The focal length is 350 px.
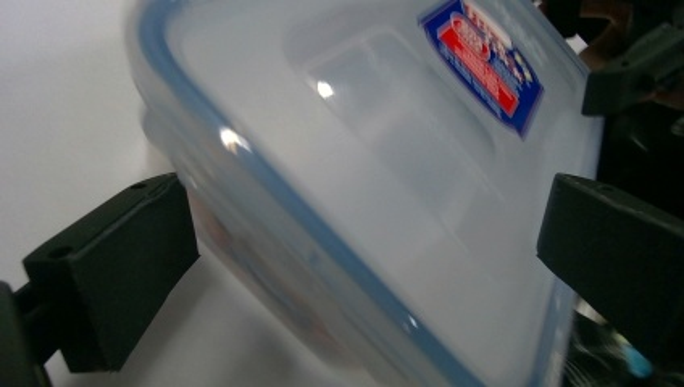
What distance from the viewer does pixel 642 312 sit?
6.8 cm

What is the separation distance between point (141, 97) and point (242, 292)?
0.081 meters

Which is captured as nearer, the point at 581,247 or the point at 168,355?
the point at 581,247

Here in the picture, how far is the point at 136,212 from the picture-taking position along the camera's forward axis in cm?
6.7

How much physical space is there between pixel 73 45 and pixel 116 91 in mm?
22

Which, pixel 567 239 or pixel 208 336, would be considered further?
pixel 208 336

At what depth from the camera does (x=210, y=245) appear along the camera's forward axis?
0.354 ft

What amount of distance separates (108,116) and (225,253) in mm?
66

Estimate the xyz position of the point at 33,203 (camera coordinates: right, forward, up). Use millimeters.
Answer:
(-91, 102, -3)

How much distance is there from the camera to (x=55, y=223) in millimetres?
103

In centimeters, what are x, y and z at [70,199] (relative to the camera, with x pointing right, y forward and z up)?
(-8.4, 10.8, -0.2)

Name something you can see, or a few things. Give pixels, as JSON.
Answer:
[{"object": "container", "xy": [379, 186]}]

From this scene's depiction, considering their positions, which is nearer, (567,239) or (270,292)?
(567,239)

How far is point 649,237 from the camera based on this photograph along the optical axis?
0.215ft

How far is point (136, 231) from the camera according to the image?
0.221 feet

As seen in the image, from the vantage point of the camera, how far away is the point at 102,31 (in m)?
0.135

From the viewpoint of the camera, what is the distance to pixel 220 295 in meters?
0.117

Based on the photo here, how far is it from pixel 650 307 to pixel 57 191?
0.154m
